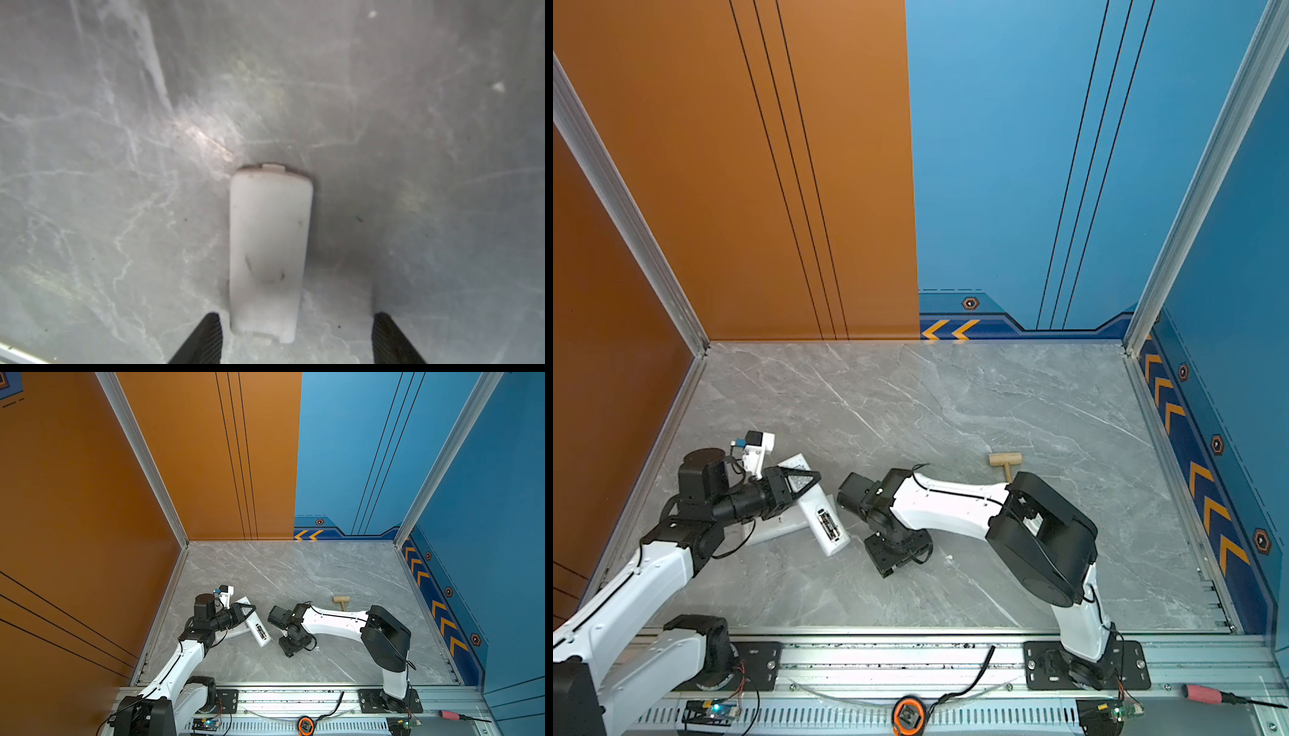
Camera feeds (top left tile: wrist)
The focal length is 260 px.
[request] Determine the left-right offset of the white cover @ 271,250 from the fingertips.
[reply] left by 0.9 cm
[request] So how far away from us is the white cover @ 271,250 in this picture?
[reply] around 8.3 cm
